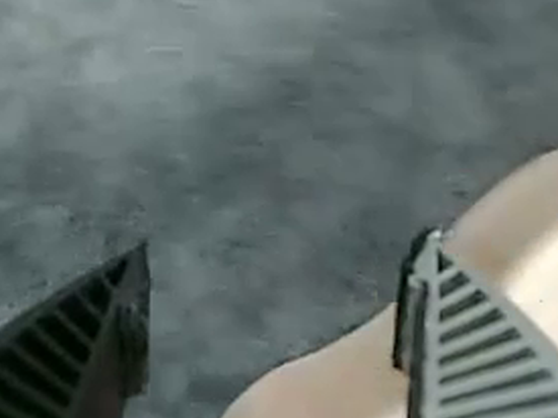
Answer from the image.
the surface at <35, 366> / the surface at <29, 402> distance: 0.6 centimetres.
the surface at <35, 366> depth (from camera): 10.7 centimetres.
depth at the surface at <29, 402>: 10.2 centimetres.
camera-to-surface at <475, 297> distance: 11.8 centimetres.
the surface at <65, 376> camera distance: 10.8 centimetres.
Euclidean the surface at <7, 372>–the surface at <475, 297>: 5.8 centimetres.
